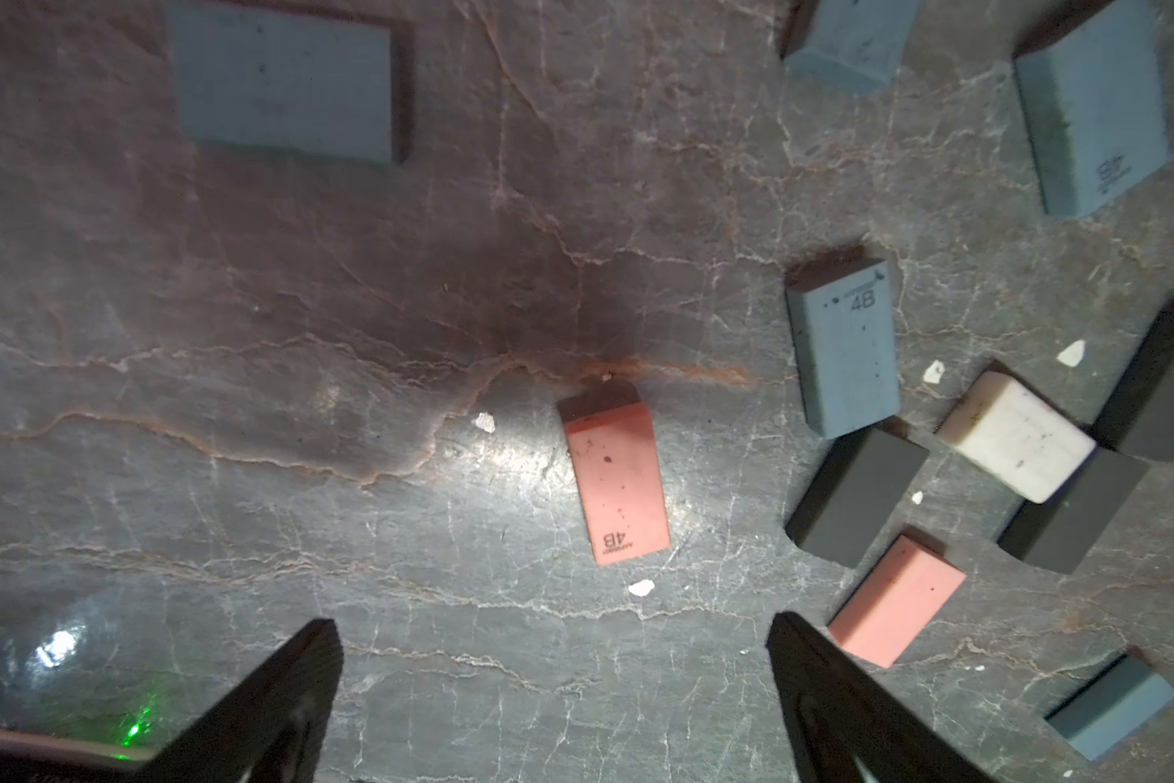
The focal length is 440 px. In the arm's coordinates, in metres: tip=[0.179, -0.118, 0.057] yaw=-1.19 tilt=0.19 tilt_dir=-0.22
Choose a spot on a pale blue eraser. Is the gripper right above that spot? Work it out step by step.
Pale blue eraser: at (847, 39)
Where the gripper would land: (537, 506)
Error right in the image ~ 0.072 m
Error up in the image ~ 0.118 m
Image right, in the arm's axes = (cos(yaw), sin(yaw)) = (cos(-1.19), sin(-1.19)) = (0.372, -0.928)
Image up, in the arm's axes = (-sin(yaw), cos(yaw)) = (0.928, 0.372)
Move = error right * image right + error up * image up = 0.072 * (0.372, -0.928) + 0.118 * (0.928, 0.372) = (0.136, -0.023) m
Goal = tip + move = (0.179, -0.118) + (0.136, -0.023) = (0.315, -0.141) m
Length of the move = sqrt(0.136**2 + (-0.023)**2) = 0.138 m
Lined up (within 0.02 m)? 0.138 >= 0.02, so no
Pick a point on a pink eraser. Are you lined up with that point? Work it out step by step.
Pink eraser: at (912, 580)
Where the gripper would land: (537, 506)
Error right in the image ~ 0.131 m
Error up in the image ~ -0.031 m
Image right, in the arm's axes = (cos(yaw), sin(yaw)) = (cos(-1.19), sin(-1.19)) = (0.372, -0.928)
Image up, in the arm's axes = (-sin(yaw), cos(yaw)) = (0.928, 0.372)
Move = error right * image right + error up * image up = 0.131 * (0.372, -0.928) + (-0.031) * (0.928, 0.372) = (0.020, -0.133) m
Goal = tip + move = (0.179, -0.118) + (0.020, -0.133) = (0.199, -0.251) m
Length of the move = sqrt(0.020**2 + (-0.133)**2) = 0.134 m
Lined up (within 0.02 m)? 0.134 >= 0.02, so no
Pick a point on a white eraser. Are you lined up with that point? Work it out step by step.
White eraser: at (1004, 428)
Where the gripper would land: (537, 506)
Error right in the image ~ 0.146 m
Error up in the image ~ 0.023 m
Image right, in the arm's axes = (cos(yaw), sin(yaw)) = (cos(-1.19), sin(-1.19)) = (0.372, -0.928)
Image up, in the arm's axes = (-sin(yaw), cos(yaw)) = (0.928, 0.372)
Move = error right * image right + error up * image up = 0.146 * (0.372, -0.928) + 0.023 * (0.928, 0.372) = (0.076, -0.127) m
Goal = tip + move = (0.179, -0.118) + (0.076, -0.127) = (0.255, -0.245) m
Length of the move = sqrt(0.076**2 + (-0.127)**2) = 0.148 m
Lined up (within 0.02 m)? 0.148 >= 0.02, so no
